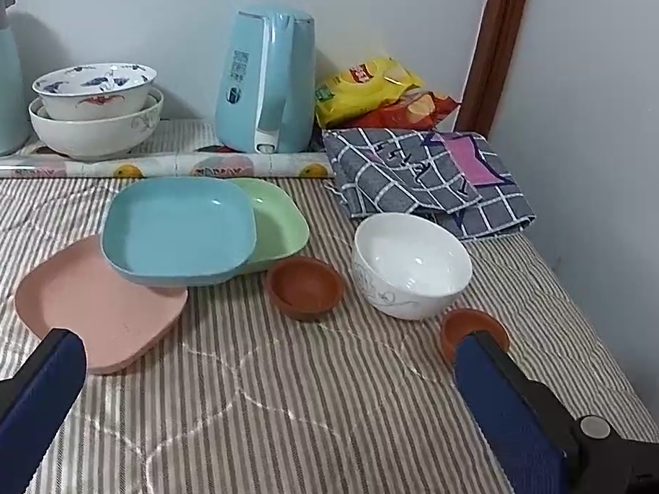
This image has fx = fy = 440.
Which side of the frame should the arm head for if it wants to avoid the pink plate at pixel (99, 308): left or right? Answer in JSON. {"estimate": "right"}
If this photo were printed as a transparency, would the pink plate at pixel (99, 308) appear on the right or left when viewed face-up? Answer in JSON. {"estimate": "left"}
